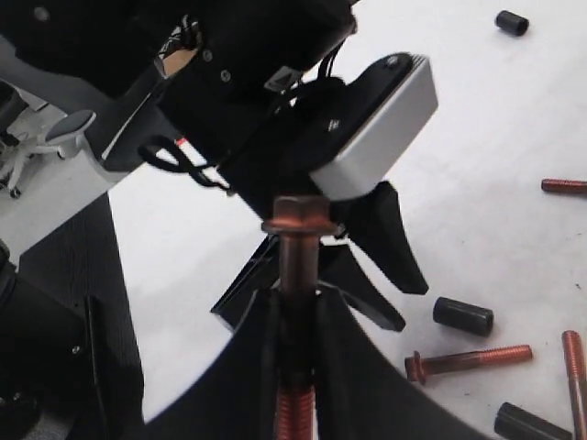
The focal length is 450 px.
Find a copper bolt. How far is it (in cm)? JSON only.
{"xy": [418, 368], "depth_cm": 28.1}
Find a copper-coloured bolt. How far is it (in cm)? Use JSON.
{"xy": [551, 185], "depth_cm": 32.2}
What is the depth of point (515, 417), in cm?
23.6
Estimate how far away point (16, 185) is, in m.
2.62
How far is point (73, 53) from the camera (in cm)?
18.6
